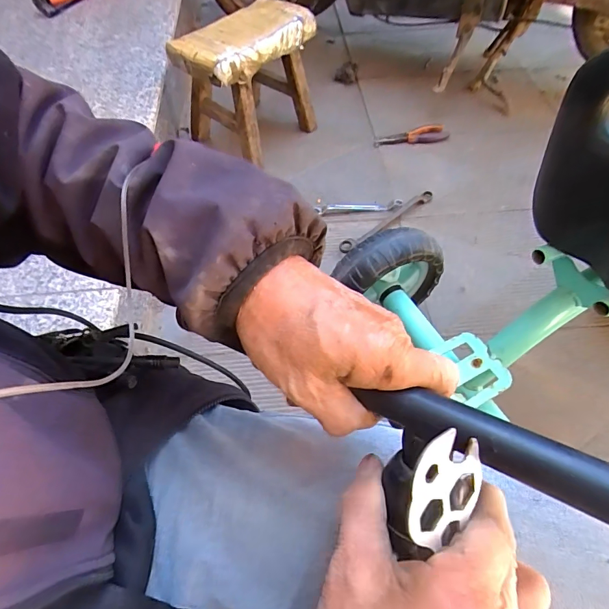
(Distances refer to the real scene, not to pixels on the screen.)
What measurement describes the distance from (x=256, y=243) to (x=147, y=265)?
0.227 feet

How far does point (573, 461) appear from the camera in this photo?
163mm

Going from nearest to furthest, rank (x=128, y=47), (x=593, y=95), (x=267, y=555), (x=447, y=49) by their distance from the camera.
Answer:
(x=267, y=555) < (x=593, y=95) < (x=128, y=47) < (x=447, y=49)

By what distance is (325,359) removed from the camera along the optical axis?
194 millimetres

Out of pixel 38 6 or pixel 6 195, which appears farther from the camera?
pixel 38 6

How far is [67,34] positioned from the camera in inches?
39.83

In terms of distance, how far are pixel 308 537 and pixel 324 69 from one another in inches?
48.60

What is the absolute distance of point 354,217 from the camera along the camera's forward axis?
33.66 inches

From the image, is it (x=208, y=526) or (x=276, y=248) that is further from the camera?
(x=208, y=526)

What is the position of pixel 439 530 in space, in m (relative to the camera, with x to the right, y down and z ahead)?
(0.055, 0.093, 0.169)

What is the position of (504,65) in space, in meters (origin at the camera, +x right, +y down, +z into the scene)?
(0.482, -0.574, 0.992)

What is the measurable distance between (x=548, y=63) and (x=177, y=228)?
44.76 inches

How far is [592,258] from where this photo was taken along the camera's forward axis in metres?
0.410

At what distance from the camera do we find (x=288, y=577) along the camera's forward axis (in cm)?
24.8

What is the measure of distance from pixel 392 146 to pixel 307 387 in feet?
2.996

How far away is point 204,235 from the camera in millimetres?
197

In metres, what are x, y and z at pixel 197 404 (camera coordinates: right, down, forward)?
(-0.085, 0.079, 0.325)

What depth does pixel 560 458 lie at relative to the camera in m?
0.165

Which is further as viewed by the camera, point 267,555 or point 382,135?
point 382,135

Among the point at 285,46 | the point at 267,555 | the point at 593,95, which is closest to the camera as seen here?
the point at 267,555

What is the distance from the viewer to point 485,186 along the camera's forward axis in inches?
33.29

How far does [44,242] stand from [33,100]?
85 mm

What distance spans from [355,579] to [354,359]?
94mm
